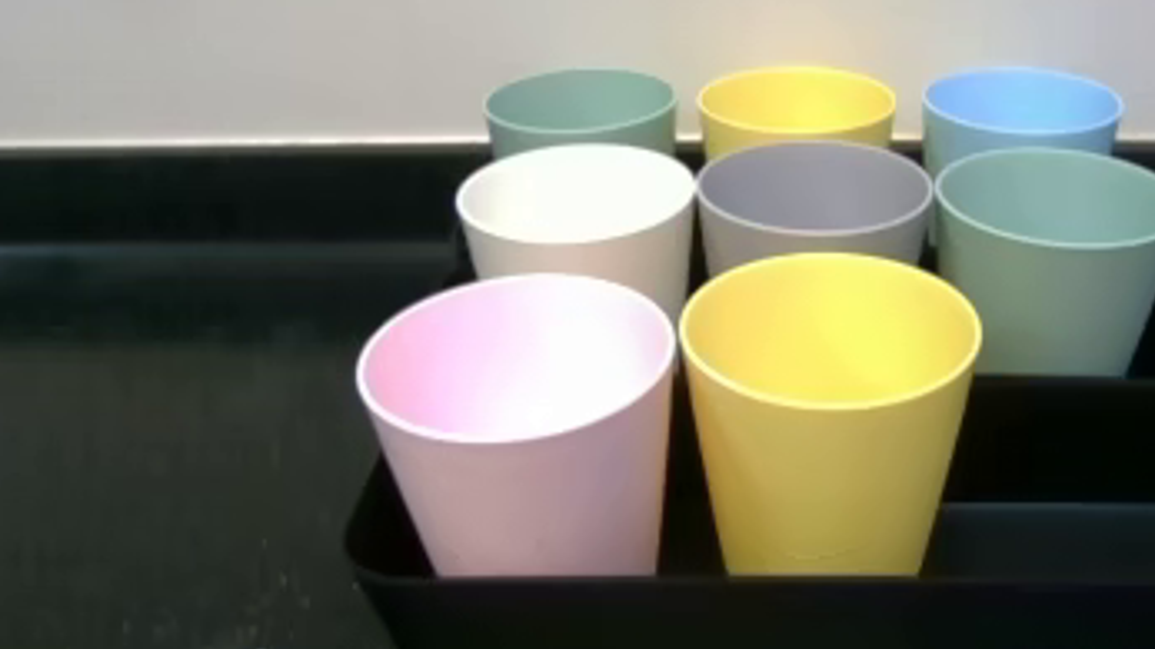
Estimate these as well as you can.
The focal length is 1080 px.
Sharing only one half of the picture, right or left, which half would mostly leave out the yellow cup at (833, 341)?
Left
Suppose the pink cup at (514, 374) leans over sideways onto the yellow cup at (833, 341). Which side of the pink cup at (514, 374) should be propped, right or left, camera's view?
Right
